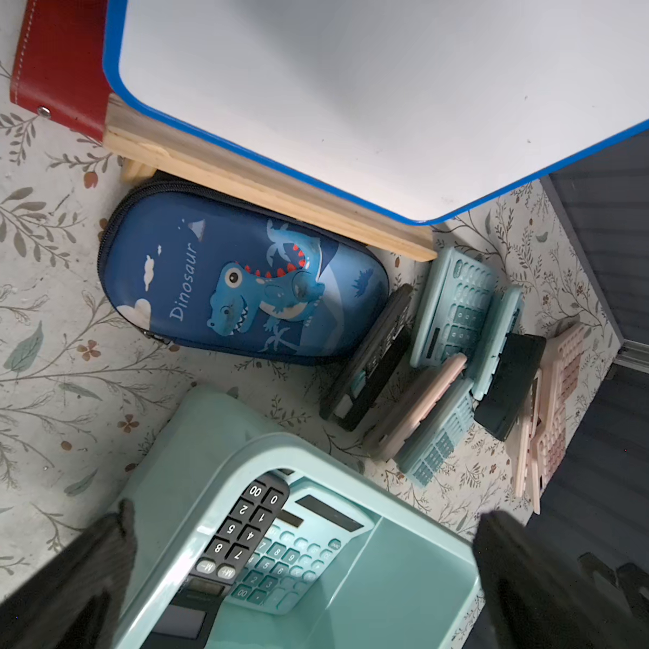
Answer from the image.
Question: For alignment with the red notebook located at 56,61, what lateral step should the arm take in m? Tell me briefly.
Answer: Around 0.133 m to the left.

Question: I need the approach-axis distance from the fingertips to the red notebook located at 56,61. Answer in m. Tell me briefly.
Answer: Still 0.176 m.

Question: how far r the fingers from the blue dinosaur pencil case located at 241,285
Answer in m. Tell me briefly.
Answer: The fingertips are 0.186 m from the blue dinosaur pencil case located at 241,285.

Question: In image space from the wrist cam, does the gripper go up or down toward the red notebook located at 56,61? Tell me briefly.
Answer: I'd say up.

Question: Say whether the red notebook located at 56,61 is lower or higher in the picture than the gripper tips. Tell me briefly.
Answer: In the picture, the red notebook located at 56,61 appears higher than the gripper tips.

